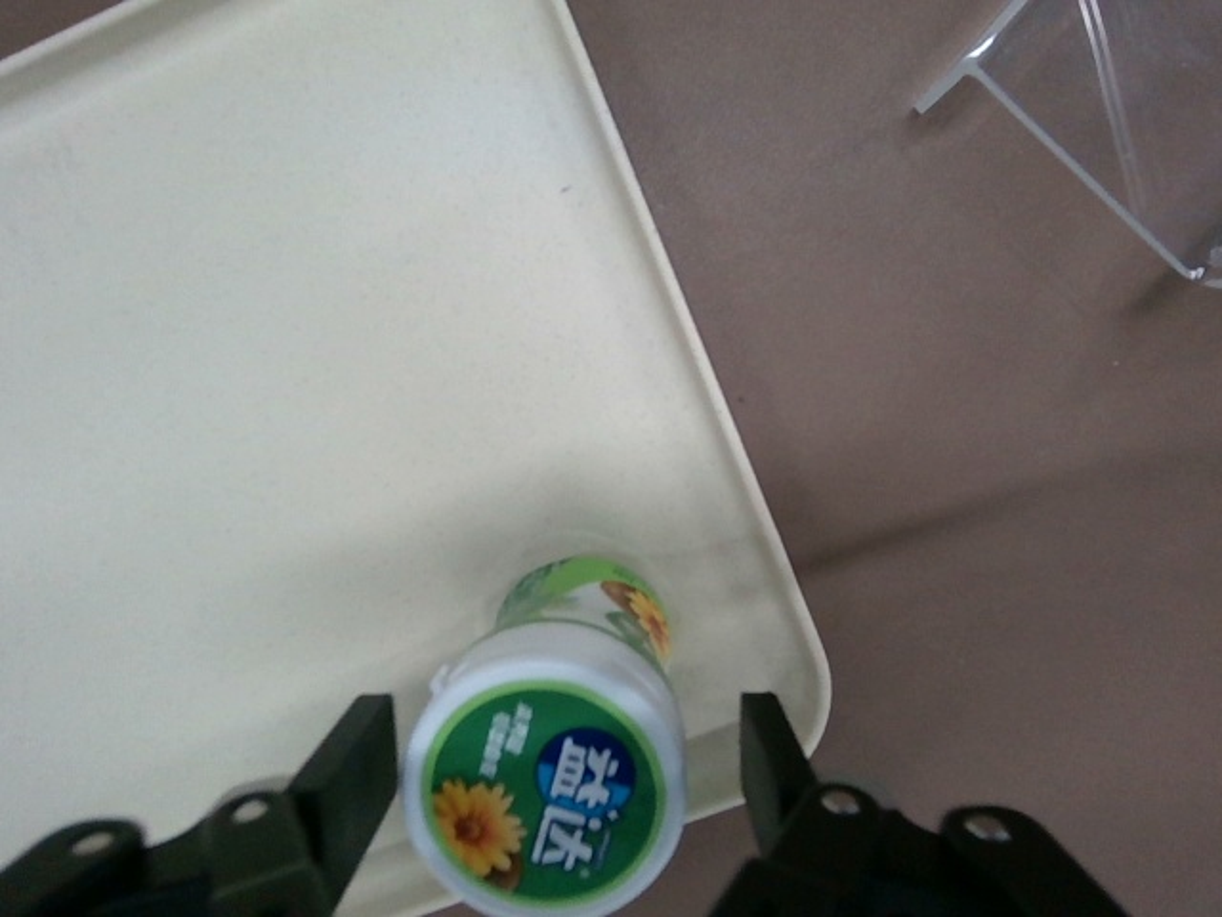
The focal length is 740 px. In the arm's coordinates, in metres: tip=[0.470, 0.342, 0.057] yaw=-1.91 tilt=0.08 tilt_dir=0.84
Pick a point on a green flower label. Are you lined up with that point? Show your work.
Green flower label: pixel (550, 780)
Going straight down, the gripper lands at: (573, 712)
Gap right in the picture ~ -0.002 m
Gap up in the picture ~ -0.004 m
Picture right, in the arm's axes = (cos(yaw), sin(yaw)) = (cos(-1.91), sin(-1.91)) = (-0.333, -0.943)
Picture up, in the arm's axes = (-sin(yaw), cos(yaw)) = (0.943, -0.333)
Move = gap right * picture right + gap up * picture up = -0.002 * (-0.333, -0.943) + (-0.004) * (0.943, -0.333) = (-0.003, 0.003) m
New position = tip + move = (0.470, 0.342) + (-0.003, 0.003) = (0.467, 0.345) m
Distance to move = sqrt((-0.003)**2 + 0.003**2) = 0.004 m
Lined up (within 0.02 m)? 0.004 < 0.02, so yes
